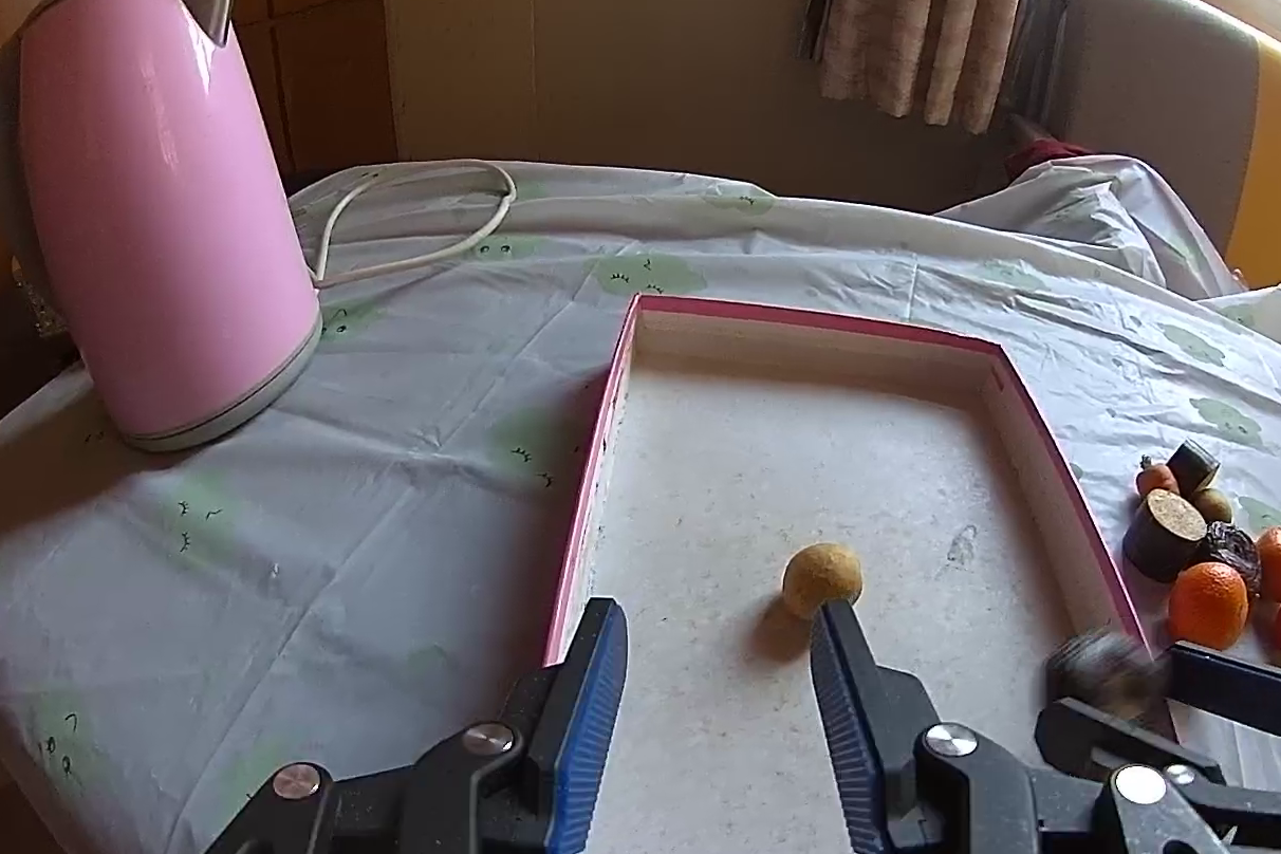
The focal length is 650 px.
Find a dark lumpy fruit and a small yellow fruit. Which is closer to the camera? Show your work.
Dark lumpy fruit: pixel (1227, 542), depth ≈ 23.0 cm
Small yellow fruit: pixel (822, 575), depth ≈ 19.9 cm
Compare the depths: 19.9 < 23.0
Closer: small yellow fruit
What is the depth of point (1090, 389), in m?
0.34
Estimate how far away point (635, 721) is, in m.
0.18
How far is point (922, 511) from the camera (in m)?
0.26
